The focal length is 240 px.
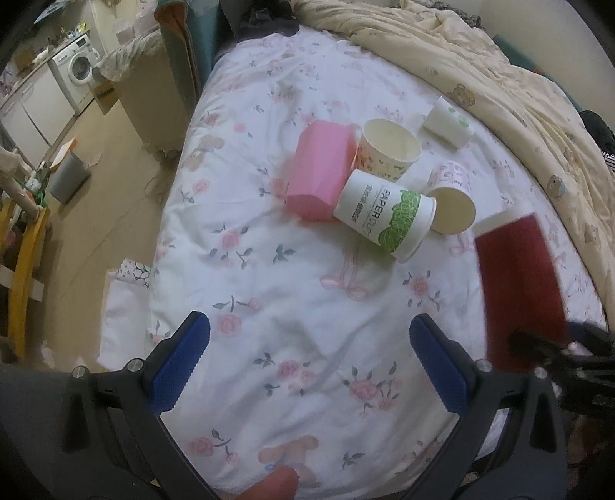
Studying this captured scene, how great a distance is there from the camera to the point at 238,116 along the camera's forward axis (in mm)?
291

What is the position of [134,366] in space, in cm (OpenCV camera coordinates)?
(-6.4, 4.4, 6.0)

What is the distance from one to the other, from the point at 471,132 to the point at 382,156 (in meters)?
0.24

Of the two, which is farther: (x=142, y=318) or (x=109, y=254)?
(x=109, y=254)

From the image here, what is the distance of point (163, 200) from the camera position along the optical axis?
79.7 cm

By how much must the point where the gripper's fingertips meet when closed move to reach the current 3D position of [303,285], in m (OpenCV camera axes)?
(-0.005, 0.000, 0.083)

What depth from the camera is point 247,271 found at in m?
0.21

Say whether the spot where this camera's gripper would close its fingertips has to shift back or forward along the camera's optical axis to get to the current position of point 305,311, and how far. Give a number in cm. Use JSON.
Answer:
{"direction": "forward", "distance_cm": 7.2}

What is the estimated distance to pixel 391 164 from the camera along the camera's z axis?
0.21m

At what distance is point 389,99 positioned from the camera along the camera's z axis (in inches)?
14.64

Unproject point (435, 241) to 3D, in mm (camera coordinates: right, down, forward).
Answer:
(149, -6, 251)

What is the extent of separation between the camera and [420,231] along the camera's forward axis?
0.18 m

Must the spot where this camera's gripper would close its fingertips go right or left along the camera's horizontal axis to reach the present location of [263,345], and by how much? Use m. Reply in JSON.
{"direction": "left", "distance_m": 0.039}

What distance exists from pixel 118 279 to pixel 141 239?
0.938ft

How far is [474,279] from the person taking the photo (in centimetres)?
23.3

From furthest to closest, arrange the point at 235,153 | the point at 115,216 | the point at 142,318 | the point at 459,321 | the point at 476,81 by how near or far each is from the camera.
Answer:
1. the point at 115,216
2. the point at 142,318
3. the point at 476,81
4. the point at 235,153
5. the point at 459,321

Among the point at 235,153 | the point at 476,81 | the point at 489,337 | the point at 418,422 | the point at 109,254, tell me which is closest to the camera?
the point at 489,337

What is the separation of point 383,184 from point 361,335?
0.14 meters

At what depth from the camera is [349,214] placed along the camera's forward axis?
20.8cm

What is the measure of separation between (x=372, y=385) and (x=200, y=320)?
158 mm

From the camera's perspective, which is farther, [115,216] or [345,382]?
[115,216]

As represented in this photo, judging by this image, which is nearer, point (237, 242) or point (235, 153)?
point (237, 242)

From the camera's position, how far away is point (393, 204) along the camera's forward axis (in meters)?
0.19

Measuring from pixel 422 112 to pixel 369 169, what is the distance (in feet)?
0.90

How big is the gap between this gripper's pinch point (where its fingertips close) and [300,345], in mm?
79

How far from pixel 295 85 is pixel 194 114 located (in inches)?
7.18

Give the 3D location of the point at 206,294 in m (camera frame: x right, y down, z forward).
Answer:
(-0.089, 0.042, 0.190)
